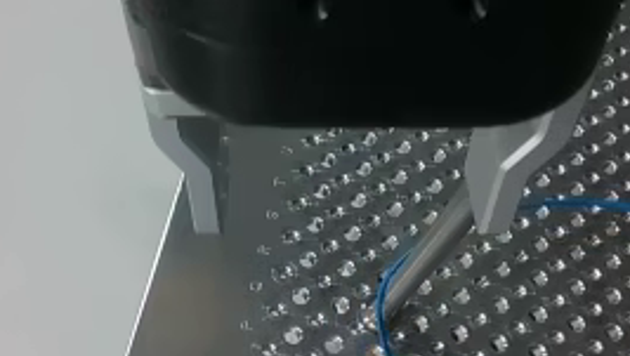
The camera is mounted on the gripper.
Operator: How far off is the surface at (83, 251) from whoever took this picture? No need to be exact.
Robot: Roughly 35 cm.
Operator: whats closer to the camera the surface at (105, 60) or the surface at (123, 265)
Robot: The surface at (123, 265).
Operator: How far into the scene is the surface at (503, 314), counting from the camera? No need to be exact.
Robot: Roughly 37 cm.
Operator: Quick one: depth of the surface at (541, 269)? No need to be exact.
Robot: Roughly 38 cm.
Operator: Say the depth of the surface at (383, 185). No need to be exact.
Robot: Roughly 39 cm.
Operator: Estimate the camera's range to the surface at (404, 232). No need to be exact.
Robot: Roughly 38 cm.
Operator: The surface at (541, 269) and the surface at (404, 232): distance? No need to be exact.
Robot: Roughly 8 cm.
